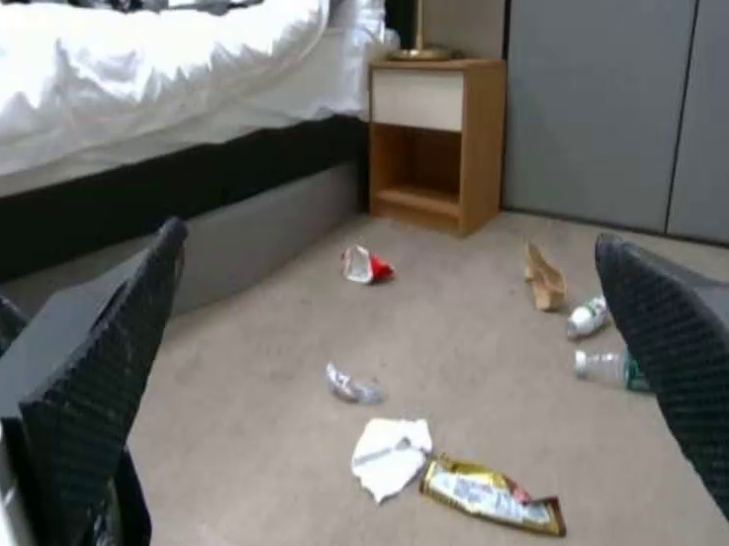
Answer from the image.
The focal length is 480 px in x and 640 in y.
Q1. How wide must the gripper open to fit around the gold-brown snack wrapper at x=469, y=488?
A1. 0.062 m.

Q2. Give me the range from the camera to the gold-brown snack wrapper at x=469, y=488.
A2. 0.677 m.

